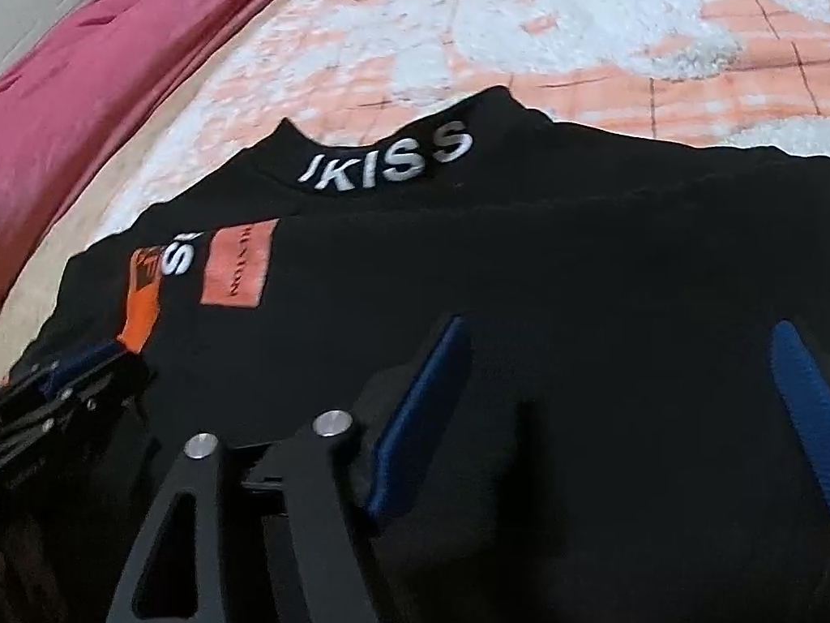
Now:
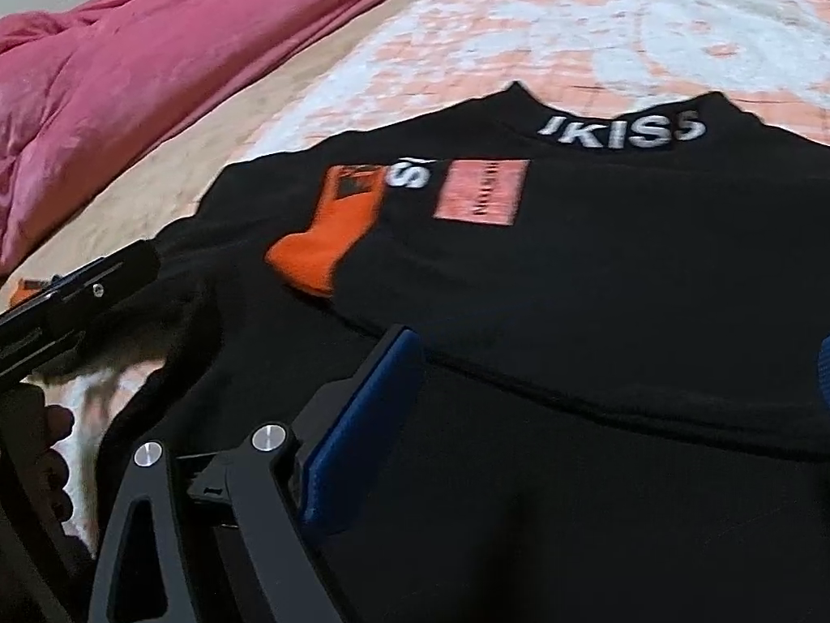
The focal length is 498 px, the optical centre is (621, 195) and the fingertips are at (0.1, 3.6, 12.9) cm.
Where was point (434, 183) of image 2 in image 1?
[197, 264]
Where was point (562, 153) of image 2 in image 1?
[318, 203]
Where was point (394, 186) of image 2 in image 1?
[165, 273]
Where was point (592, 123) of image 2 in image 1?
[349, 158]
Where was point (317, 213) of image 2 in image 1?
[126, 308]
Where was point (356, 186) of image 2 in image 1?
[147, 275]
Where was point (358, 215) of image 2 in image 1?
[147, 310]
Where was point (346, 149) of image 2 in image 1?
[149, 227]
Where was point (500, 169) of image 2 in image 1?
[252, 236]
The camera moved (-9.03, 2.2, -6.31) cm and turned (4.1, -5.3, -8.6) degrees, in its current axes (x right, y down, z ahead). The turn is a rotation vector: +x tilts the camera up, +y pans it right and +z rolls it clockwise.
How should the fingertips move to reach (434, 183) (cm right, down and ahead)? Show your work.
Same point in image 1: (197, 264)
Lens distortion: too large to triangulate
Depth by eye ≈ 25.5 cm
Right of the camera ≈ -10.1 cm
Down from the camera ≈ -0.7 cm
Offset = (right, down, depth) - fingertips = (-10.1, -0.7, 25.5) - (0.1, 3.6, 12.9) = (-10.2, -4.3, 12.6) cm
Would closing now pinch that exact spot? no
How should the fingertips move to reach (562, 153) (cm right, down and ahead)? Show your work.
Same point in image 1: (318, 203)
Lens distortion: too large to triangulate
Depth by eye ≈ 27.5 cm
Right of the camera = (x - centre x) * depth / focal length = (562 - 621) * 27.5 / 498 = -3.3 cm
Down from the camera = (y - centre y) * depth / focal length = (153 - 195) * 27.5 / 498 = -2.3 cm
Offset = (right, down, depth) - fingertips = (-3.3, -2.3, 27.5) - (0.1, 3.6, 12.9) = (-3.4, -5.9, 14.6) cm
Would closing now pinch that exact spot? no
